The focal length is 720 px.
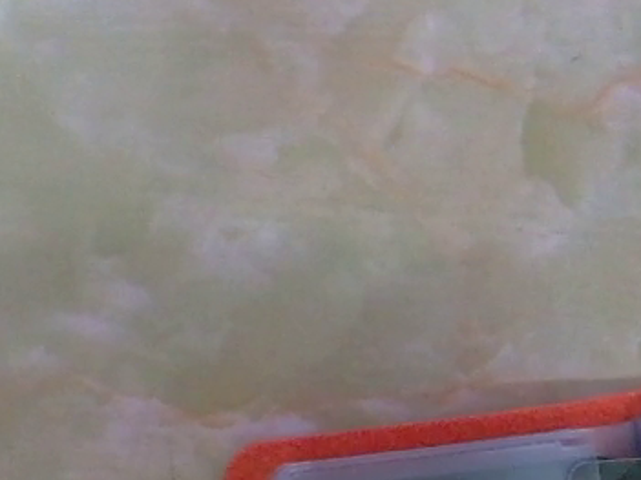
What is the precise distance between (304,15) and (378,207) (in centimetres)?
3.7

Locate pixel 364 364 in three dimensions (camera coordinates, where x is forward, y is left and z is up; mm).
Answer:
(124, -7, -21)

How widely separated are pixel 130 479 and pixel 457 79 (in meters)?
0.092

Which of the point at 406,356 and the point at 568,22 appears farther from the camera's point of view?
the point at 568,22

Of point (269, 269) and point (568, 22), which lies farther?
point (568, 22)

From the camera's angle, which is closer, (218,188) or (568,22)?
(218,188)

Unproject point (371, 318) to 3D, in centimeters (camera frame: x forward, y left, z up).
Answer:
(12.6, -0.9, -1.4)

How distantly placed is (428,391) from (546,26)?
0.073m

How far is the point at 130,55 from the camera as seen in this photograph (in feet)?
0.410

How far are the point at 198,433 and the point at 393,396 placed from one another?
0.034 meters

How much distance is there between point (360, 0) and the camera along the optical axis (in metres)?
0.137

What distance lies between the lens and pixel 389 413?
123mm

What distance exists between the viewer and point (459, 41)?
140mm

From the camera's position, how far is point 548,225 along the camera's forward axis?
137 millimetres

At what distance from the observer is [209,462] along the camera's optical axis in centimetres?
11.4

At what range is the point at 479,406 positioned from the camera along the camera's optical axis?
0.416ft

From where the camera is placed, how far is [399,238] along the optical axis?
130mm

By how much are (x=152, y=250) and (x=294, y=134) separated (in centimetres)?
3.3

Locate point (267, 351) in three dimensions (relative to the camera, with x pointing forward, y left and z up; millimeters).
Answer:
(120, 9, -19)

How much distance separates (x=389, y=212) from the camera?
0.130 metres

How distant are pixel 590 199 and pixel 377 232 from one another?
4.2cm
